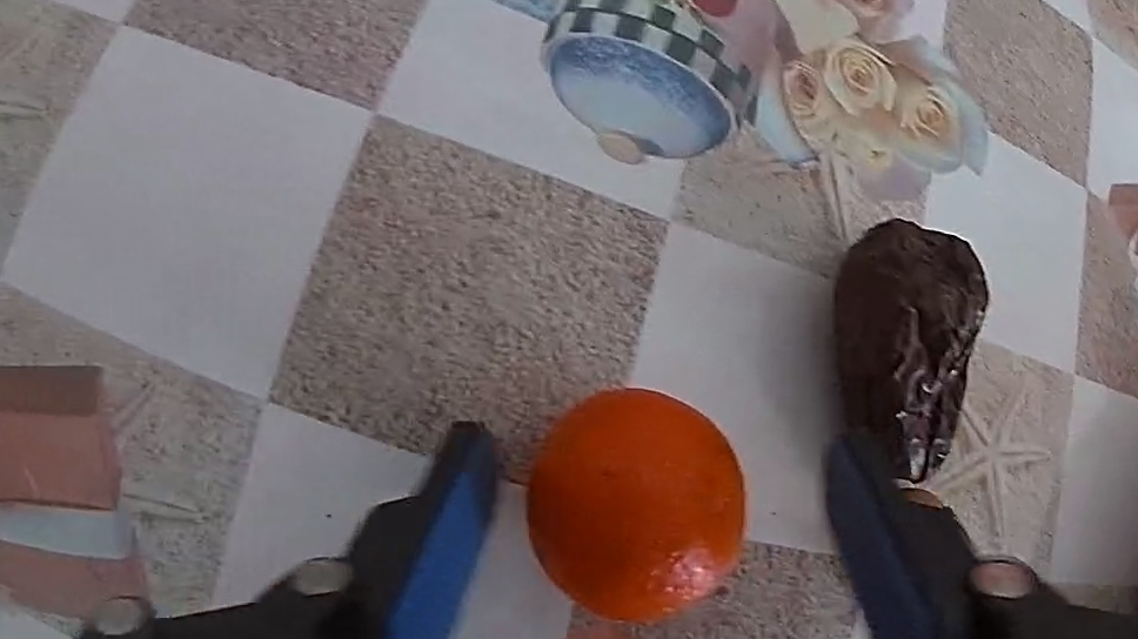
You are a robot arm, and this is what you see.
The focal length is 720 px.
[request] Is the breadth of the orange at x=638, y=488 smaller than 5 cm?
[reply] Yes
